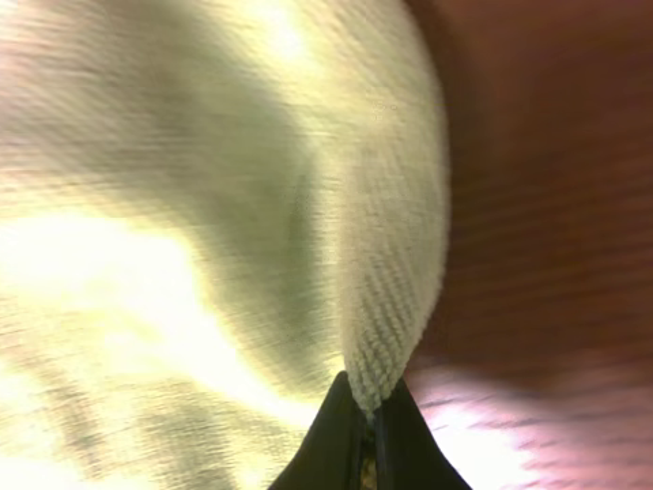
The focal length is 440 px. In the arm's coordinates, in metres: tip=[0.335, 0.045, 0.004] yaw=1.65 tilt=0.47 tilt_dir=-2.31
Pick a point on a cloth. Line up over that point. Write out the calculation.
Cloth: pixel (189, 199)
Going straight down, the gripper lands at: (382, 377)
Gap right in the image ≈ -0.053 m
Gap up in the image ≈ 0.043 m
Image right, in the arm's axes = (cos(yaw), sin(yaw)) = (cos(1.65), sin(1.65)) = (-0.079, 0.997)
Image up, in the arm's axes = (-sin(yaw), cos(yaw)) = (-0.997, -0.079)
Move = gap right × image right + gap up × image up = -0.053 × (-0.079, 0.997) + 0.043 × (-0.997, -0.079) = (-0.039, -0.056) m
Target = tip + move = (0.335, 0.045) + (-0.039, -0.056) = (0.296, -0.011) m
Distance to move = √((-0.039)² + (-0.056)²) = 0.068 m
Lined up to begin with (within 0.02 m)? 0.068 ≥ 0.02, so no
